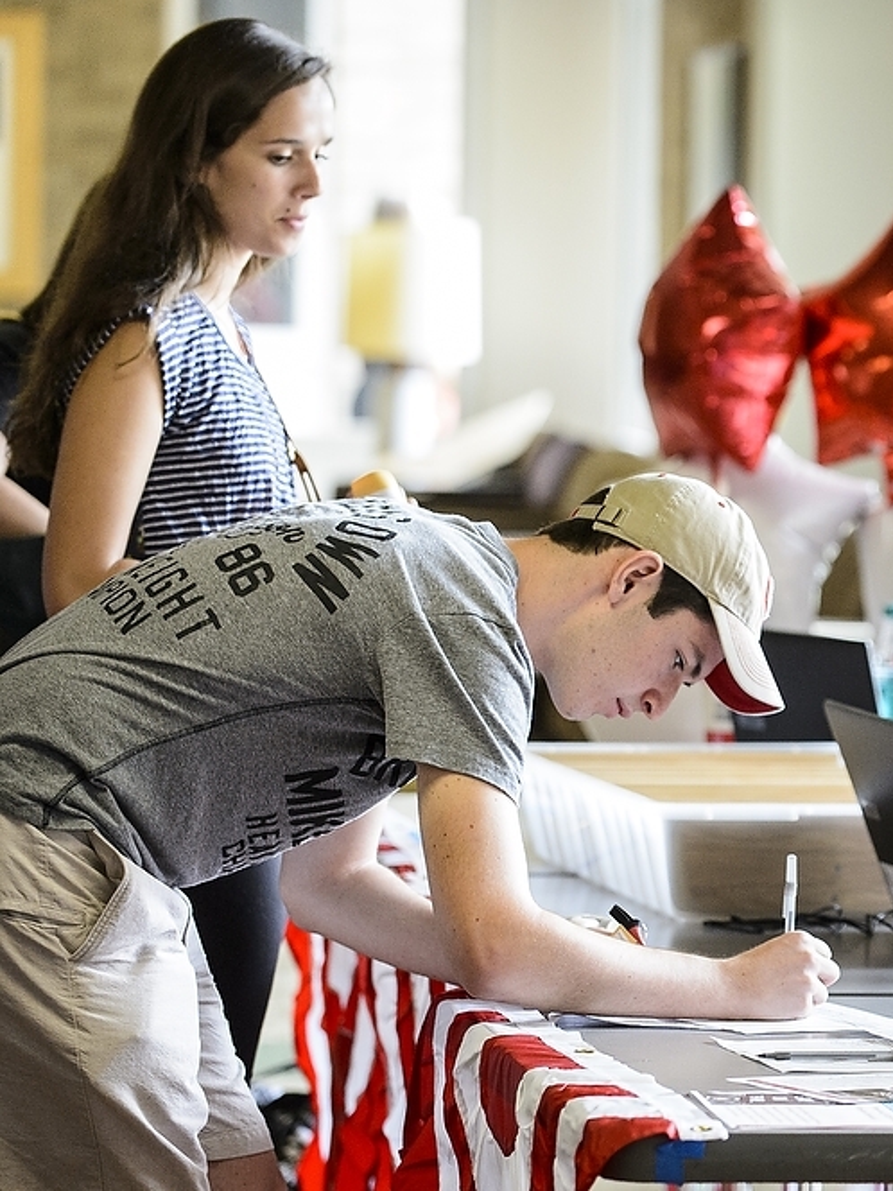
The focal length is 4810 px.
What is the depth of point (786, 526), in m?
6.877
